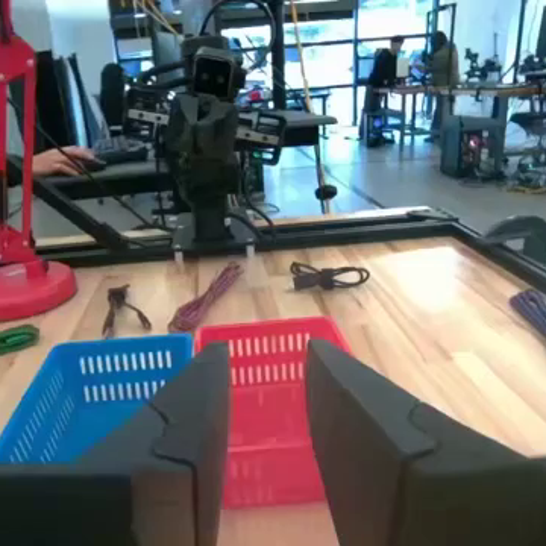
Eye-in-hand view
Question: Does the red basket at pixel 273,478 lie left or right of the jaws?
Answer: Relative to the end effector, the red basket at pixel 273,478 falls on the right.

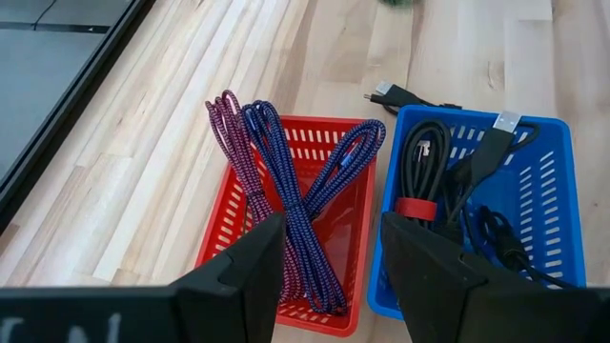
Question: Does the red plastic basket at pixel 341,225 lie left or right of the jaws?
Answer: Relative to the end effector, the red plastic basket at pixel 341,225 falls on the right.

